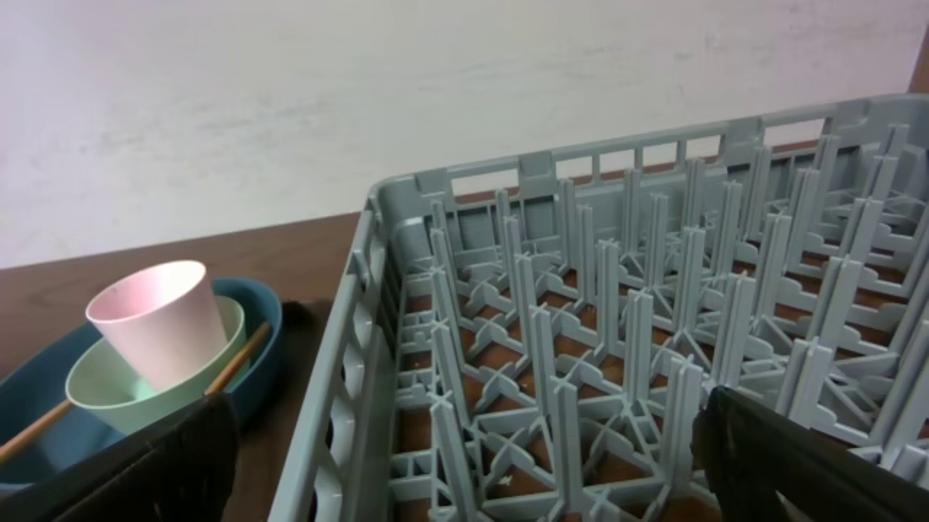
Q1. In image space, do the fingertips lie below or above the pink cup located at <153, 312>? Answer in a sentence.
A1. The fingertips appear below the pink cup located at <153, 312> in the frame.

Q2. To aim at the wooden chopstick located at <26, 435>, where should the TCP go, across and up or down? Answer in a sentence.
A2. 0.264 metres to the left and 0.145 metres down should do it.

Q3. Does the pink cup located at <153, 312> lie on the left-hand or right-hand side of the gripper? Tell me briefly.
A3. Going by the photo, left.

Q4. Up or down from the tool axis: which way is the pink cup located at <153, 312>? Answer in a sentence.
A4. In the gripper frame, pointing straight at the pink cup located at <153, 312> requires the gripper to move down.

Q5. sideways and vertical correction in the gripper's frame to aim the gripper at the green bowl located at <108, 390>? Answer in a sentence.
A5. The sideways and vertical offset from the gripper's axis to the green bowl located at <108, 390> is 0.258 metres to the left and 0.157 metres down.

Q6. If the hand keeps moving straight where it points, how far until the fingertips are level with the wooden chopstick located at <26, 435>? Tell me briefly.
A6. Estimated 0.140 metres.

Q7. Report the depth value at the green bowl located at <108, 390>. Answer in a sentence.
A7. I'd estimate 0.340 metres.

